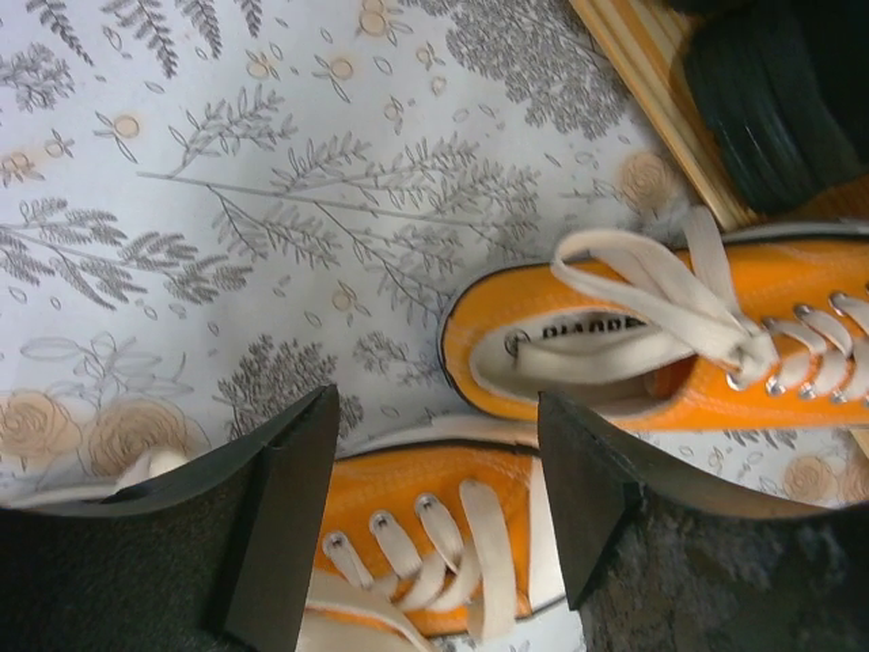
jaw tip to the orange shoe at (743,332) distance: 100 millimeters
